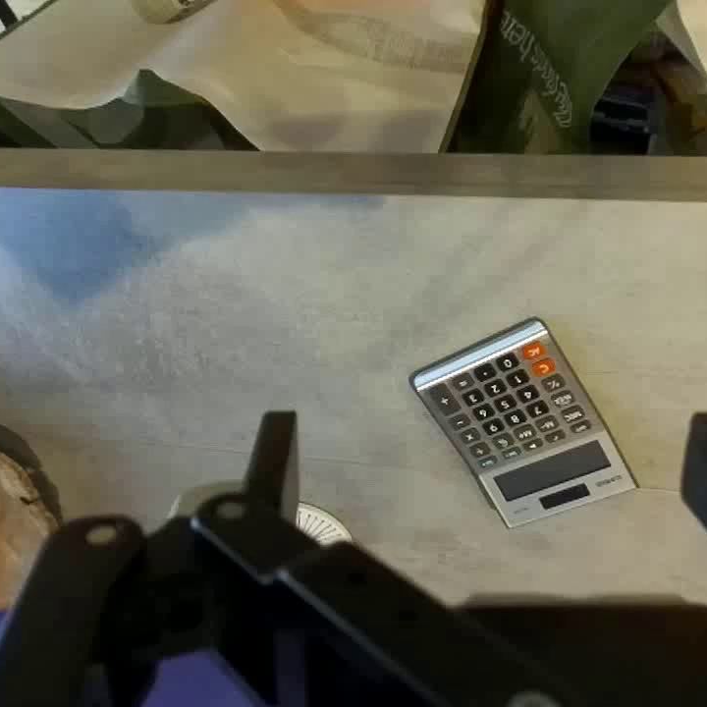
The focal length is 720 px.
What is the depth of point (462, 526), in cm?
59.0
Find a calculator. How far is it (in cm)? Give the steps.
Position in the image: (502, 394)
Endpoints: (467, 465), (585, 393)
Size in pixels = √((585 − 467)² + (465 − 393)²) = 138 px
Physical size ≈ 10.1 cm
Distance from the camera = focal length × physical size ÷ size in pixels = 720 × 10.1 ÷ 138 = 52.7 cm
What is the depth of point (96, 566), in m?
0.100
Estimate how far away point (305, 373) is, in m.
0.529
